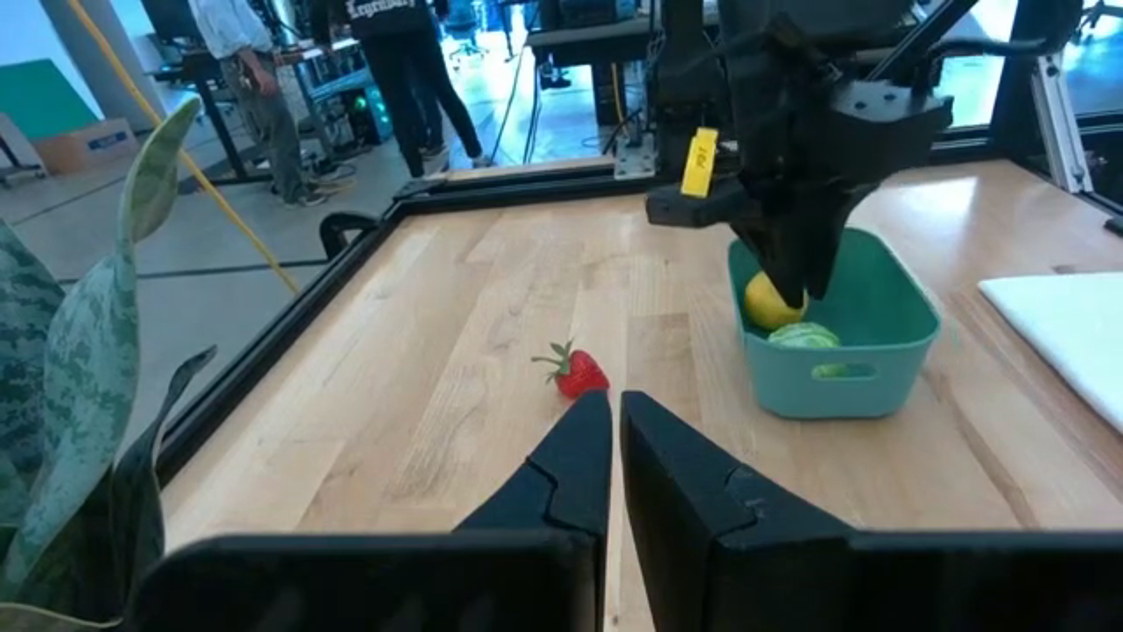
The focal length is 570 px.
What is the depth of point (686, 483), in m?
0.069
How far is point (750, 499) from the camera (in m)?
0.065
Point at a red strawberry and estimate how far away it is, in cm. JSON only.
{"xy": [579, 376], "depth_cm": 37.2}
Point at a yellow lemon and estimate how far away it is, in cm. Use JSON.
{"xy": [769, 313], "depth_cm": 38.9}
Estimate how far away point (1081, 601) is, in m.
0.037
